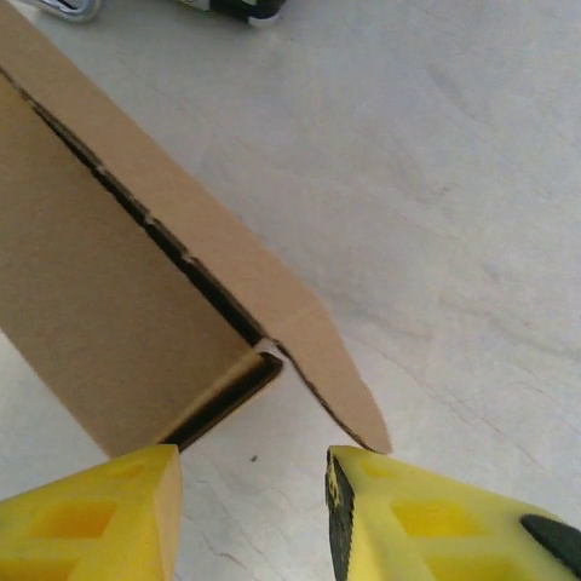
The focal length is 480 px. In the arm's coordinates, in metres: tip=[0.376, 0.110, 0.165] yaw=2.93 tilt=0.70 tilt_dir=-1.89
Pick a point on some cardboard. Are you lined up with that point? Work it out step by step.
Cardboard: at (134, 293)
Spot straight below the gripper: (227, 431)
Error right in the image ≈ -0.025 m
Error up in the image ≈ 0.037 m
Image right, in the arm's axes = (cos(yaw), sin(yaw)) = (cos(2.93), sin(2.93)) = (-0.978, 0.210)
Image up, in the arm's axes = (-sin(yaw), cos(yaw)) = (-0.210, -0.978)
Move = error right × image right + error up × image up = -0.025 × (-0.978, 0.210) + 0.037 × (-0.210, -0.978) = (0.017, -0.041) m
Target = tip + move = (0.376, 0.110) + (0.017, -0.041) = (0.393, 0.069) m
Distance to move = √(0.017² + (-0.041)²) = 0.044 m
Lined up (within 0.02 m)? 0.044 ≥ 0.02, so no
